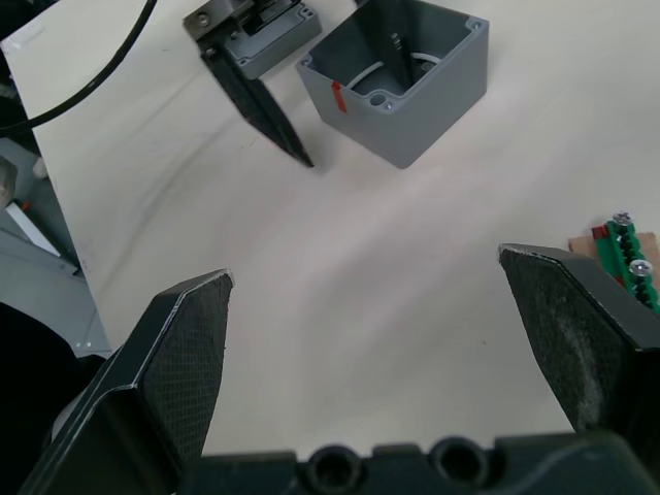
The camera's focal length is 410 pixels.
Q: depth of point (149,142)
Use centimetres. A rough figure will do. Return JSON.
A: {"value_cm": 30}
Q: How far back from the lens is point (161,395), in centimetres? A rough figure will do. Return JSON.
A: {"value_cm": 6}
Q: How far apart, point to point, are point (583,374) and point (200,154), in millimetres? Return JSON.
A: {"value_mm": 256}
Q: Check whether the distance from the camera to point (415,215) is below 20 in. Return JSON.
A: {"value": true}
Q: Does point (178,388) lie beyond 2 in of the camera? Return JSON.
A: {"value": true}
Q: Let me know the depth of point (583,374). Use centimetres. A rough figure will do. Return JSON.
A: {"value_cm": 7}
